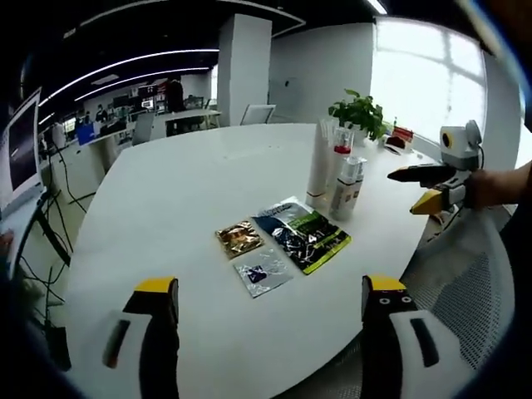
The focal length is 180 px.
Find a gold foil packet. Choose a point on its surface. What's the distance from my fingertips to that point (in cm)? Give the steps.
Where the fingertips would meet: pixel (266, 266), depth ≈ 12.4 cm
Gold foil packet: pixel (238, 238), depth ≈ 28.2 cm
Ahead = object depth − fingertip depth = 28.2 − 12.4 = 15.8 cm
Right of the fingertips ≈ -4.8 cm
Down from the fingertips ≈ 1.6 cm
Straight-line distance = √(ahead² + right² + down²) = √(15.8² + (-4.8)² + 1.6²) = 16.6 cm
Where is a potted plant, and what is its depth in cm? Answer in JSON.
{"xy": [357, 115], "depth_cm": 84.3}
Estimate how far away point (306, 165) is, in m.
0.563
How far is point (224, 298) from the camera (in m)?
0.193
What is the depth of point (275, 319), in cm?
17.2
